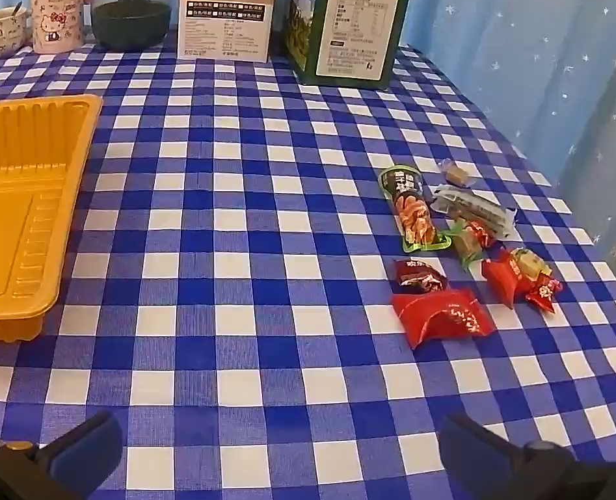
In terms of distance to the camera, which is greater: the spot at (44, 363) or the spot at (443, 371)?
spot at (443, 371)
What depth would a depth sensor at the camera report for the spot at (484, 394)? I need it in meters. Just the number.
0.330
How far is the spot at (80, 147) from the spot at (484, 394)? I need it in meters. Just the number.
0.370
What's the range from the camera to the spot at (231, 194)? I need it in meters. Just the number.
0.449
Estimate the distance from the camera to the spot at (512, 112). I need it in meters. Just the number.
1.011
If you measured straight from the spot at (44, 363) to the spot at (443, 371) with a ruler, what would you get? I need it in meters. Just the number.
0.284
